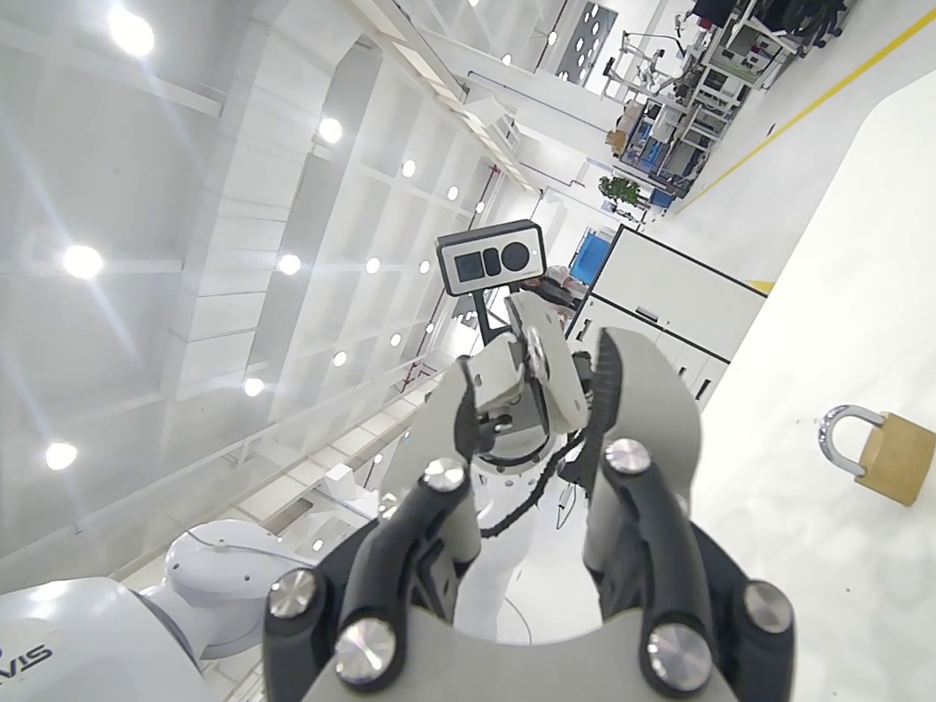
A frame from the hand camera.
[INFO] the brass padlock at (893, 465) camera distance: 22.2 centimetres
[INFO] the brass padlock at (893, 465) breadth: 4.3 centimetres
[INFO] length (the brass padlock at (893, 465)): 6.2 centimetres
